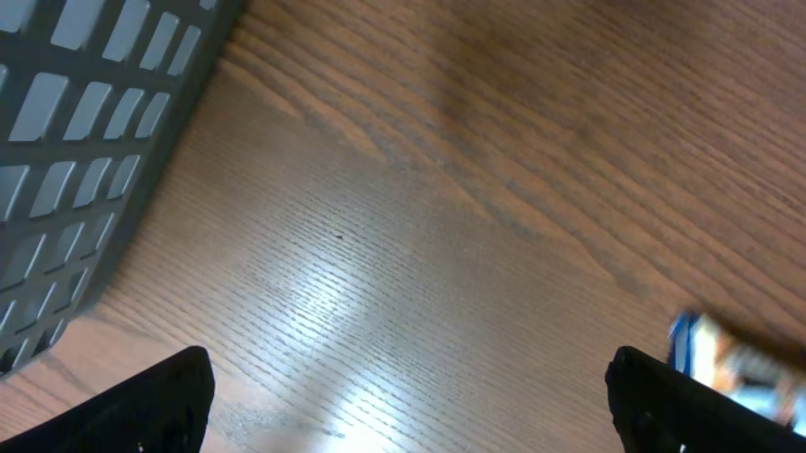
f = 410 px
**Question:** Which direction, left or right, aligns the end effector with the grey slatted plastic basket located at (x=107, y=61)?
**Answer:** Aligning the TCP with the grey slatted plastic basket located at (x=107, y=61) requires a shift to the left.

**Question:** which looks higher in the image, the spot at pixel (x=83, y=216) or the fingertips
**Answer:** The spot at pixel (x=83, y=216) is higher in the image.

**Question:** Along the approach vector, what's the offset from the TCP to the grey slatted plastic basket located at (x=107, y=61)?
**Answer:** The approach-axis offset between the TCP and the grey slatted plastic basket located at (x=107, y=61) is 94 mm.

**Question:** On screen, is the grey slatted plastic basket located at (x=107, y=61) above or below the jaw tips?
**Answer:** The grey slatted plastic basket located at (x=107, y=61) appears above the jaw tips in the photo.

